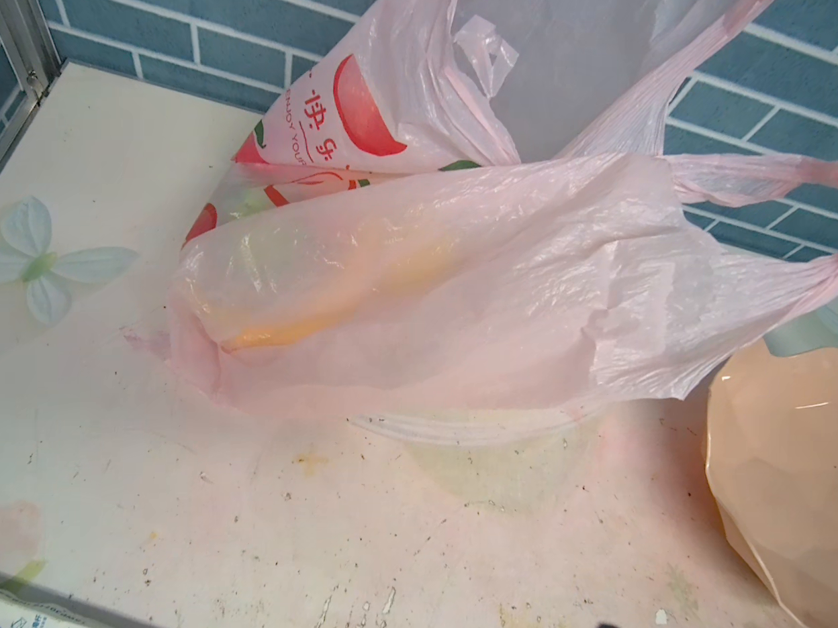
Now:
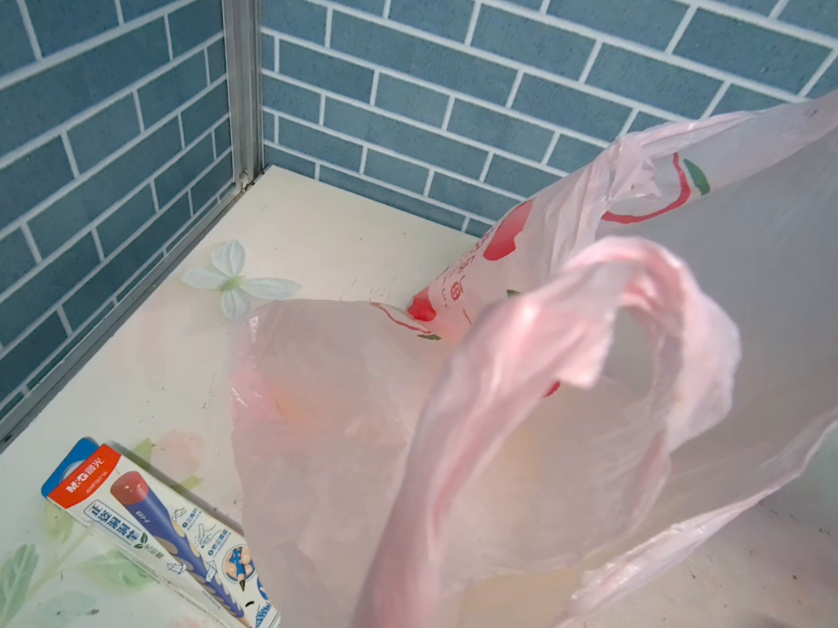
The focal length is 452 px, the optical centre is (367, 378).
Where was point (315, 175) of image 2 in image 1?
[135, 70]
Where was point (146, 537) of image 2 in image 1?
out of view
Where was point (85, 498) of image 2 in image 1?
out of view
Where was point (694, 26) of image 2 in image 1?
out of view
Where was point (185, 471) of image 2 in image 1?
[20, 557]
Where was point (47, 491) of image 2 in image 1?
out of view
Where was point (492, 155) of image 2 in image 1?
hidden
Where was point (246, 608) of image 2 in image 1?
out of view
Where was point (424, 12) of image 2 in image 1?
out of view
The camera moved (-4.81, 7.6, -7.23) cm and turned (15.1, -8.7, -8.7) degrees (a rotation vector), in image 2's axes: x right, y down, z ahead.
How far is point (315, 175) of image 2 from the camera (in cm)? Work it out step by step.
In image 1: (135, 70)
Lens distortion: small, but non-square pixels can throw off triangulation
Estimated depth: about 63.3 cm
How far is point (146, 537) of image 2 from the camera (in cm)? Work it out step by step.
In image 1: out of view, so can't triangulate
Estimated depth: about 29.7 cm
